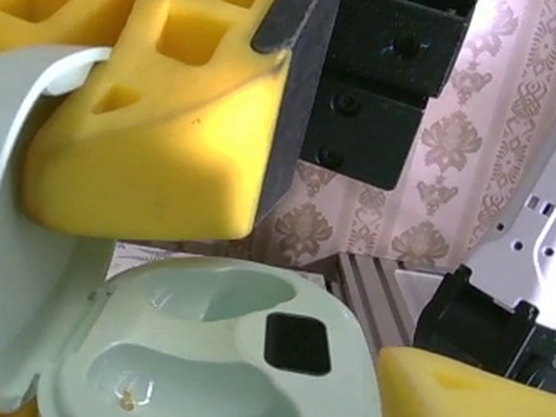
Question: By what amount is the spot at (407, 225) deeper than the mint-green charging case at (208, 397)?
[a] 28 inches
[b] 13 inches
Answer: [a]

Question: Based on this photo, what's the distance between the spot at (312, 19) and the spot at (407, 225)?
[a] 28 inches
[b] 18 inches
[c] 12 inches
Answer: [a]

Question: What's the range from the camera to the spot at (434, 215)?
[a] 10 inches
[b] 31 inches
[c] 17 inches
[d] 56 inches
Answer: [b]

Question: Say the depth of the spot at (263, 138).
[a] 4 inches
[b] 1 inch
[c] 2 inches
Answer: [a]

Question: Need depth of the spot at (278, 211) from the camera.
[a] 30 inches
[b] 21 inches
Answer: [a]

